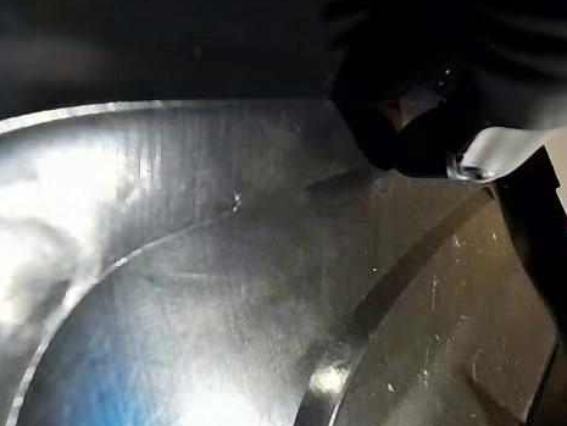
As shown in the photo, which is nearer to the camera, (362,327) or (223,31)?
(223,31)

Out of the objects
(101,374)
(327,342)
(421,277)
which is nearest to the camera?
(101,374)

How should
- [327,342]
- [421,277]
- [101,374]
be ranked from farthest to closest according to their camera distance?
[421,277], [327,342], [101,374]

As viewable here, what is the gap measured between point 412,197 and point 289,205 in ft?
0.161

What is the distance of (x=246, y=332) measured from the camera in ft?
0.259

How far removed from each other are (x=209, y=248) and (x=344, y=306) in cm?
4.1

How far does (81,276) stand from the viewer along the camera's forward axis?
0.205 ft

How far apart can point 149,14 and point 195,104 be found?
0.019m

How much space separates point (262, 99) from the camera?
8.1 cm

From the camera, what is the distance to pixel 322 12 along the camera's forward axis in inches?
2.90

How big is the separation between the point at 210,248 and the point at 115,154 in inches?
1.01

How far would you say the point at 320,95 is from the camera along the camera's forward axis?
90 millimetres

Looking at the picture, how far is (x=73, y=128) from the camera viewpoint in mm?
62

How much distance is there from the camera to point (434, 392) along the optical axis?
0.383 ft

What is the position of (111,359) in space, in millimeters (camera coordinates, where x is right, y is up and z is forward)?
(-30, -25, 63)

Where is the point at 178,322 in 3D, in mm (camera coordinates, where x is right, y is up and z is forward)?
(-20, -21, 70)

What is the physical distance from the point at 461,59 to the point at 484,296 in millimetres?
95

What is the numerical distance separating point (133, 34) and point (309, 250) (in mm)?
58

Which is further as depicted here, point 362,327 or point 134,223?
point 362,327

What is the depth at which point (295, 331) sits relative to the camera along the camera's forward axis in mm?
87

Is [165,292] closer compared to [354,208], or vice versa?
[165,292]

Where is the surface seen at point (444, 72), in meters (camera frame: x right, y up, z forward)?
(0.042, 0.036, 0.098)

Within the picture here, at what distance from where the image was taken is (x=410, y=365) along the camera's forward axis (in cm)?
11.1
